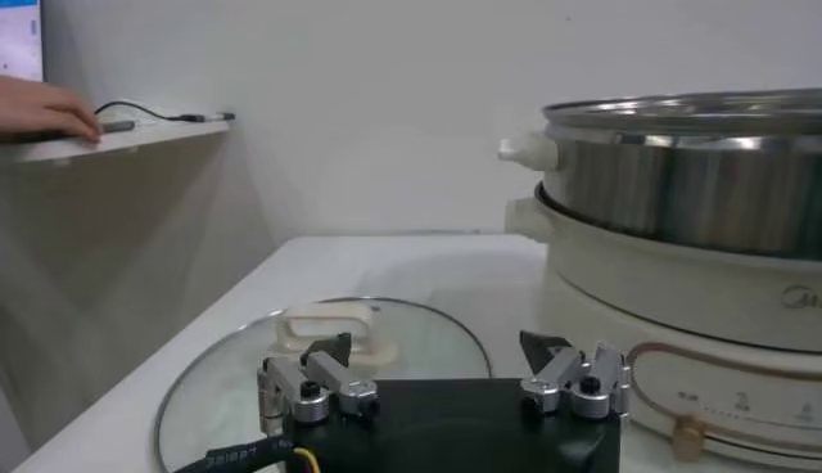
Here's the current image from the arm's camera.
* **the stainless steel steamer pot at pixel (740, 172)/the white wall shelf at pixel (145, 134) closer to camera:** The stainless steel steamer pot
